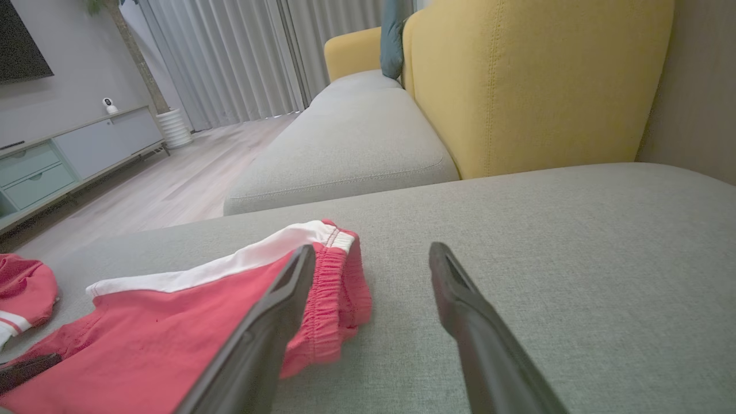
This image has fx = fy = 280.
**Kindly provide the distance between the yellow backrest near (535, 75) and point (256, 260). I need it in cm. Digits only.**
49.1

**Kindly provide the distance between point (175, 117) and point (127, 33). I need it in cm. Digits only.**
84.2

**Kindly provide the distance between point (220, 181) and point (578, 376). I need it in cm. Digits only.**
203.8

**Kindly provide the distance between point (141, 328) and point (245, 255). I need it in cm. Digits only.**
10.5

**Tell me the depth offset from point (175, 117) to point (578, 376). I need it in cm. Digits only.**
-281.3

